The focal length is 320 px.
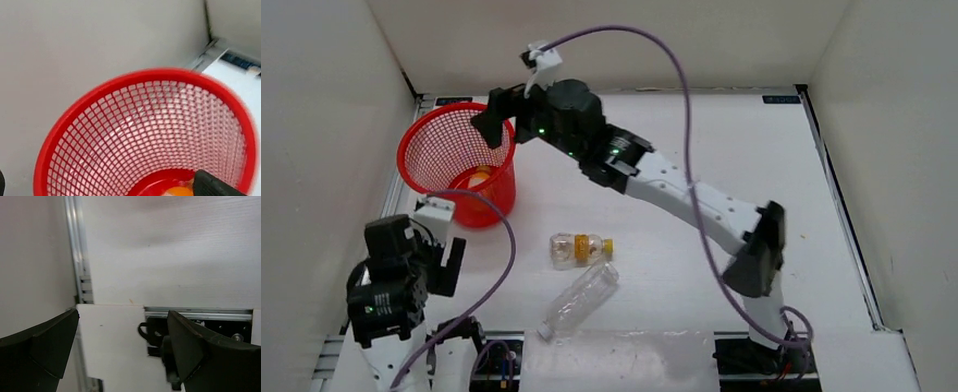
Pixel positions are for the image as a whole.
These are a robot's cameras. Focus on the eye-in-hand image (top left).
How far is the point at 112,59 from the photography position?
0.66 metres

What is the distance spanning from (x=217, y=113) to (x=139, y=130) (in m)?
0.14

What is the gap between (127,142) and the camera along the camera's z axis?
50.4cm

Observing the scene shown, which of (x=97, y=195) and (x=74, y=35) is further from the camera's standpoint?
(x=74, y=35)

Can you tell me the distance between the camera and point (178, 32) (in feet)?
2.44

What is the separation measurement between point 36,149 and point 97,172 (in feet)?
0.67

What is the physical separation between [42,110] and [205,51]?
0.41 metres

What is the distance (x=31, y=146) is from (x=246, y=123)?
1.412ft

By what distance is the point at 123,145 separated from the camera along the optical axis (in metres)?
0.50

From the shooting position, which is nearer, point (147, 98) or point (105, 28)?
point (147, 98)

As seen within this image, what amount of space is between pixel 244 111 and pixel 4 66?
1.227 ft

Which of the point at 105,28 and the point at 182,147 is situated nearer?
the point at 182,147

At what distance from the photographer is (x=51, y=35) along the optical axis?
0.55 meters

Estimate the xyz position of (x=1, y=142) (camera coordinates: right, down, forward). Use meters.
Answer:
(-0.240, 0.082, 0.571)

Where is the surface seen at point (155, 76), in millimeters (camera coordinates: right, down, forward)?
(33, -27, 432)

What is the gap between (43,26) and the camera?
1.754 ft

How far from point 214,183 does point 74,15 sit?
0.49 meters

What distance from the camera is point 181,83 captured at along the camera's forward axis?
422 mm

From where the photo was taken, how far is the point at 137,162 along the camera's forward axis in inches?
20.93

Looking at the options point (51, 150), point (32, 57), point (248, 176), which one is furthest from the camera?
point (32, 57)

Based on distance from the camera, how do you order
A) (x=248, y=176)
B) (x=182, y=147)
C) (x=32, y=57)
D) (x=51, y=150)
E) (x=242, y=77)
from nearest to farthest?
1. (x=248, y=176)
2. (x=51, y=150)
3. (x=182, y=147)
4. (x=32, y=57)
5. (x=242, y=77)

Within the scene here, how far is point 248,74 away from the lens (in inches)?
26.28

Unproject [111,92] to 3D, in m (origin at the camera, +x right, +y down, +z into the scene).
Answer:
(-0.027, -0.007, 0.445)
